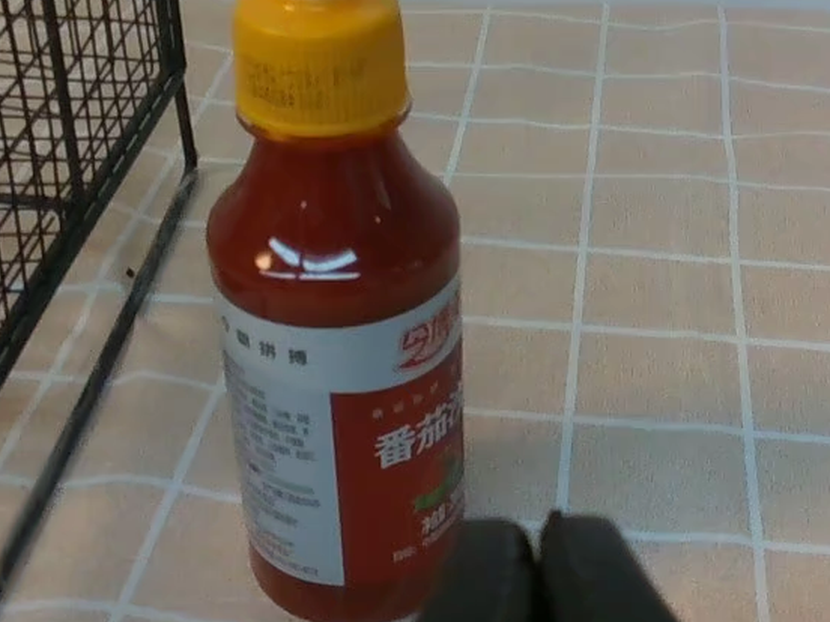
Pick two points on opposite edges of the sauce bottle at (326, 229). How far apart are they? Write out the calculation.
Physical size ~ 5.1 cm
Endpoints: (206, 232), (458, 226)
Size in pixels = sqrt((458 - 206)**2 + (232 - 226)**2) = 252 px
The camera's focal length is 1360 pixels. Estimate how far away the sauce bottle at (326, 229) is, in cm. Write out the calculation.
Distance = focal length * physical size / size in pixels = 1360 * 5.1 / 252 = 27.5 cm
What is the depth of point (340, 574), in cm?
31.0
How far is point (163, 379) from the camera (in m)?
0.393
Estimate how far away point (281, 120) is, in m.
0.251
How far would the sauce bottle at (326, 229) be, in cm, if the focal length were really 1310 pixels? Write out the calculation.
Distance = focal length * physical size / size in pixels = 1310 * 5.1 / 252 = 26.5 cm
